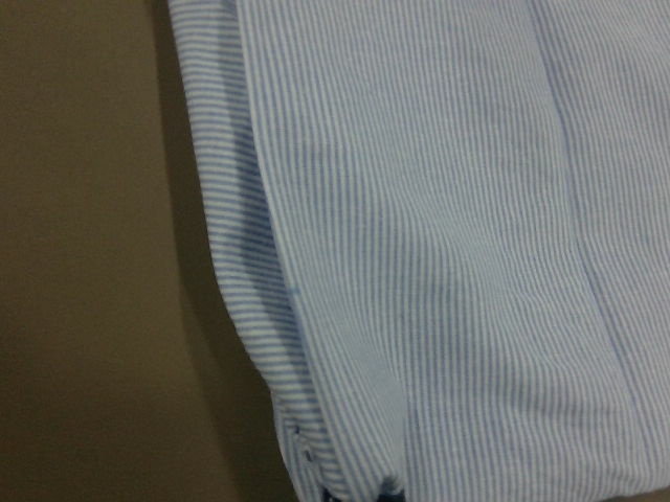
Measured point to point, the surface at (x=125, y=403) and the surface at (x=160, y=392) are 1.0 cm apart.
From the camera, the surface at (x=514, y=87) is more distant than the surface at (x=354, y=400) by 5.4 cm.
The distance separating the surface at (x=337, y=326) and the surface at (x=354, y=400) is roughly 2.2 cm.
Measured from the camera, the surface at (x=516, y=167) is 18.5 cm away.
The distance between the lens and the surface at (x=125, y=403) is 14.8 cm.
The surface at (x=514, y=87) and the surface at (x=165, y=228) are 14.1 cm apart.
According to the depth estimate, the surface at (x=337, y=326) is 14.7 cm from the camera.
